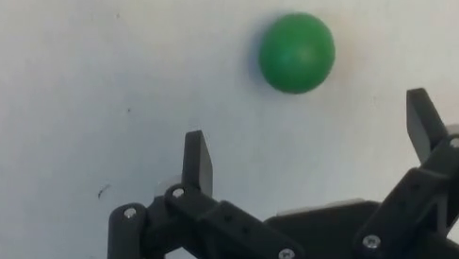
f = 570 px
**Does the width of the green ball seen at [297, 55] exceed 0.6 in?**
Yes

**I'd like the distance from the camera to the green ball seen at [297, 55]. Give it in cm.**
29.6 cm

